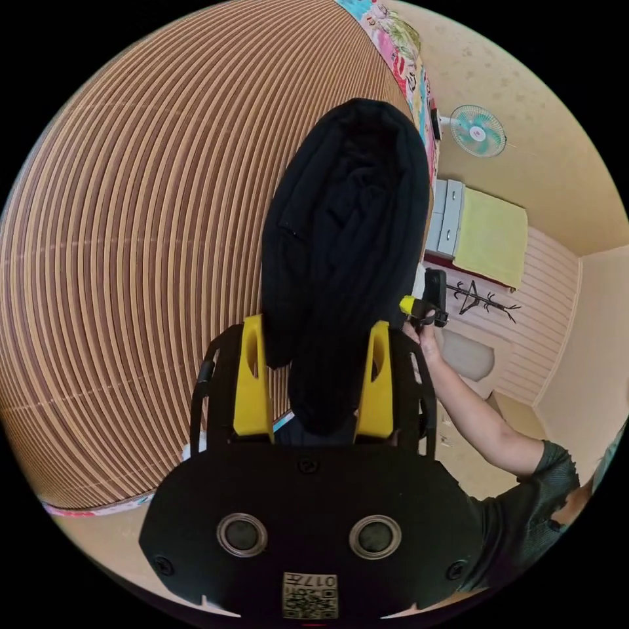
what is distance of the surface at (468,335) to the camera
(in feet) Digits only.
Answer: 6.4
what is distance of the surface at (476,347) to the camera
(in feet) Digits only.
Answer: 6.3
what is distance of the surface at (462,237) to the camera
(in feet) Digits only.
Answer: 5.0
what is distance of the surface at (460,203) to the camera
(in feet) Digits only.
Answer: 4.6
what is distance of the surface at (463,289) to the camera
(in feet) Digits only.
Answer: 6.0
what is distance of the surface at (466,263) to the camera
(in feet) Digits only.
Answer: 5.2
